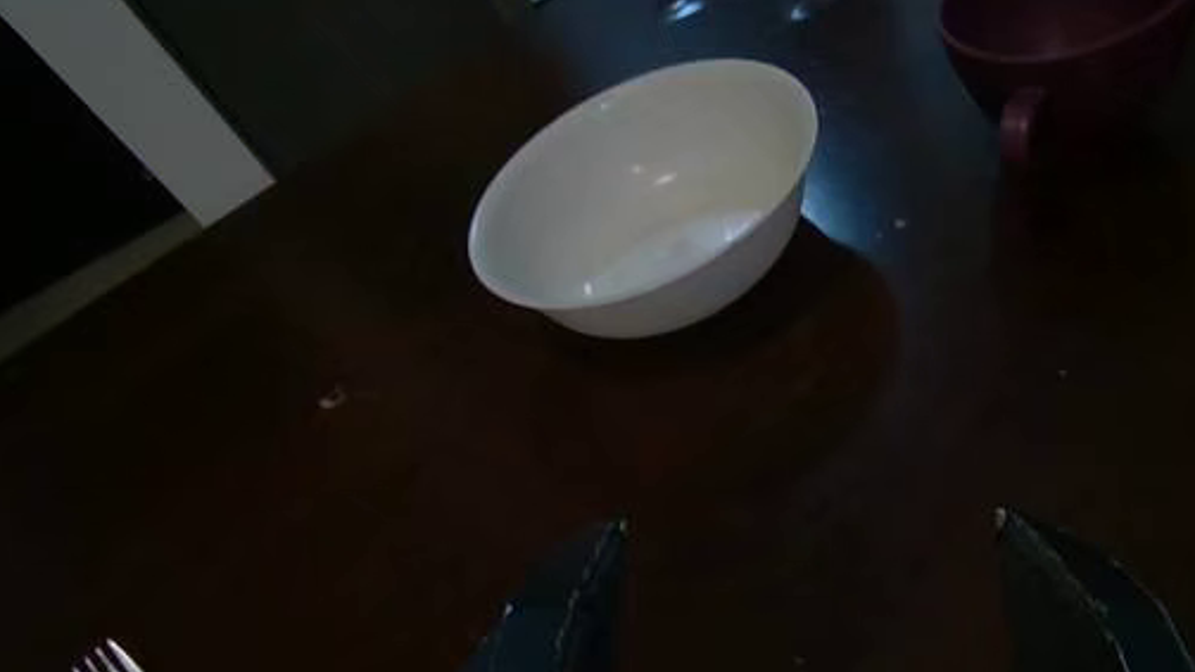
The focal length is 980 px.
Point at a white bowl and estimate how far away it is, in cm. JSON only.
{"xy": [649, 207], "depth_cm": 44.1}
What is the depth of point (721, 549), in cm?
32.1
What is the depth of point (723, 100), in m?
0.421
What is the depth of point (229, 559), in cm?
39.7
